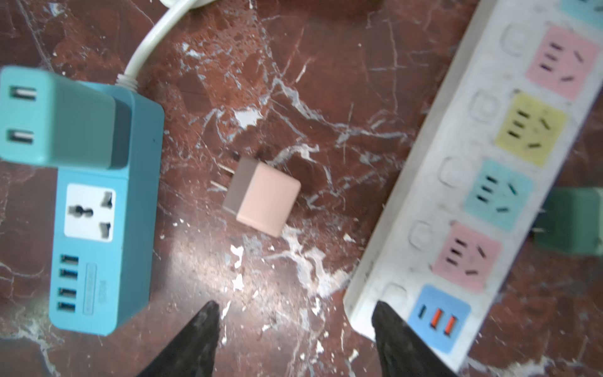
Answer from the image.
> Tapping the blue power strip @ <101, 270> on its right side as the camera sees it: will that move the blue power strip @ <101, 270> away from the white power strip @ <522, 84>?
yes
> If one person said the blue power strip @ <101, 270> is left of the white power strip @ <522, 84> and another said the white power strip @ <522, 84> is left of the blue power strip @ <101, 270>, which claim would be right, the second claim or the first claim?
the first claim
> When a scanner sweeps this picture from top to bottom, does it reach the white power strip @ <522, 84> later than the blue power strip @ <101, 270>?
no
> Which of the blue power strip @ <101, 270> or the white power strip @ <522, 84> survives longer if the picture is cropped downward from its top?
the blue power strip
